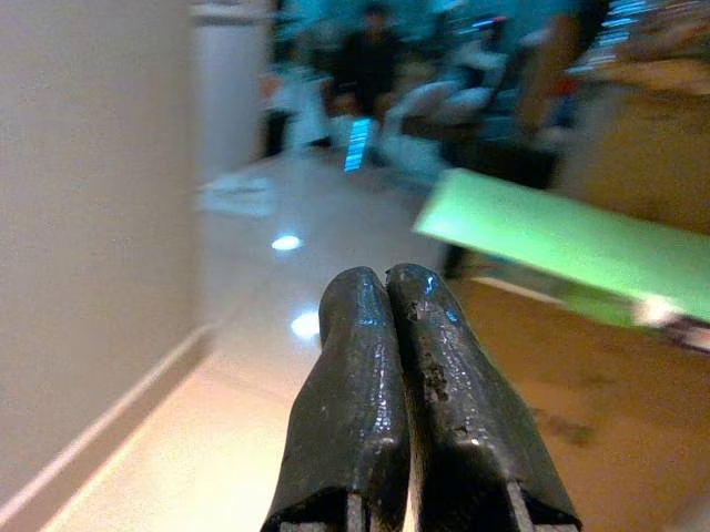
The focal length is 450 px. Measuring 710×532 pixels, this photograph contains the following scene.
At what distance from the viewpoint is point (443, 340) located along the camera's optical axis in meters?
0.068

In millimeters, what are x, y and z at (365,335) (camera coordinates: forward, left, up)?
(70, -1, -11)

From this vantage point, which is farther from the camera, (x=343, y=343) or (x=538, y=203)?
(x=538, y=203)

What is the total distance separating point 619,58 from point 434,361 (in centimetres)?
128.0

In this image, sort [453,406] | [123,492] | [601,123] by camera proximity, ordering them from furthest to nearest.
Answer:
[601,123], [123,492], [453,406]

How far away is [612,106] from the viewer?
100.1 cm

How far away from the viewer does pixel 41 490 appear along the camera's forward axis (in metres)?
0.760

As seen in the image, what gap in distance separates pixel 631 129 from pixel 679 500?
0.723m

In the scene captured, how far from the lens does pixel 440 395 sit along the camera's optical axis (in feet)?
0.203

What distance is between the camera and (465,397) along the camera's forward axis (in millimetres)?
60

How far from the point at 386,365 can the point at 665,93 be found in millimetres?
1208

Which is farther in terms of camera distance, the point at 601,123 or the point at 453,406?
the point at 601,123

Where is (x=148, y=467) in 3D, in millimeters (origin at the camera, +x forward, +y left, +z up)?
(885, 414, -406)

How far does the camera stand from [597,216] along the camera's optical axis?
94.6 cm

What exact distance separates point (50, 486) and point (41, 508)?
1.38 inches

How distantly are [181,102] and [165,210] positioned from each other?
20.2 centimetres

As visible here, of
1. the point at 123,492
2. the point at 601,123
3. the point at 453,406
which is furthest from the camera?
the point at 601,123

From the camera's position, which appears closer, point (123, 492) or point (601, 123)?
point (123, 492)

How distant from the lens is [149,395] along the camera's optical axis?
0.959m

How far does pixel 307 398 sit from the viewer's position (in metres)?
0.063

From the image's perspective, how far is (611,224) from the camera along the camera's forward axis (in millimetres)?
918

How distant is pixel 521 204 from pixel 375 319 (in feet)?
3.005

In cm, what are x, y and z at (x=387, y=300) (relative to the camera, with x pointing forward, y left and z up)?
(8.6, -0.6, -0.7)
